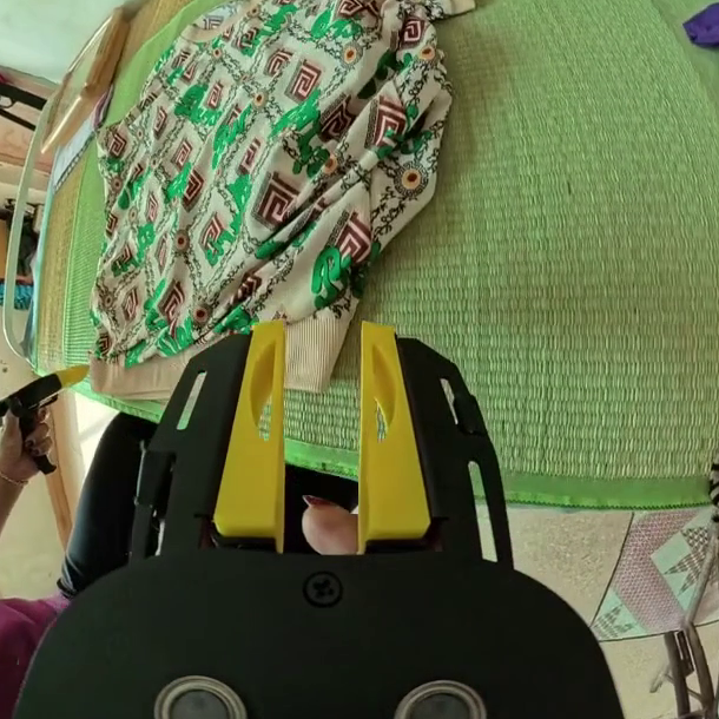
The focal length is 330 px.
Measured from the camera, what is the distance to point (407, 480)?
0.238 ft

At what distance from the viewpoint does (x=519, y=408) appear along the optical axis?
196mm

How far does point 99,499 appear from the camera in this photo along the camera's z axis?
1.184 ft

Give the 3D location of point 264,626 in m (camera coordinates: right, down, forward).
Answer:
(-0.013, 0.042, 0.041)

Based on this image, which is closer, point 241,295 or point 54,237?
point 241,295

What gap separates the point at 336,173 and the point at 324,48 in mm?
156

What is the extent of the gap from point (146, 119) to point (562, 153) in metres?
0.59

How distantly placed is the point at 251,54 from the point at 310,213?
27.4 centimetres

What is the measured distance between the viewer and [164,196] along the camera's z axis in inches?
13.96

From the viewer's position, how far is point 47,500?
2.11 m

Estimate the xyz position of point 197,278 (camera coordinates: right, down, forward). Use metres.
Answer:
(-0.170, -0.084, 0.319)

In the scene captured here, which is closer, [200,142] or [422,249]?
[422,249]

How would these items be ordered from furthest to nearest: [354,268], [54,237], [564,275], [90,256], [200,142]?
[54,237] → [90,256] → [200,142] → [354,268] → [564,275]

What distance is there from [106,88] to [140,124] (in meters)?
0.32

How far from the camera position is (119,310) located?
1.300 feet

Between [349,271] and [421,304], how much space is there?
0.181ft

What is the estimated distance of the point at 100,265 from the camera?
1.419 feet

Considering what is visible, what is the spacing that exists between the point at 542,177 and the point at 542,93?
7.3 cm

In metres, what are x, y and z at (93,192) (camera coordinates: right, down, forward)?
(-0.522, -0.328, 0.473)

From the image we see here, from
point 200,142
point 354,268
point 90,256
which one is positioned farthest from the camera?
point 90,256

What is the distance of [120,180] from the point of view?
0.41m

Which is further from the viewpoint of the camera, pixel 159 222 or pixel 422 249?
pixel 159 222

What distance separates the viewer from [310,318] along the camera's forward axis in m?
0.25
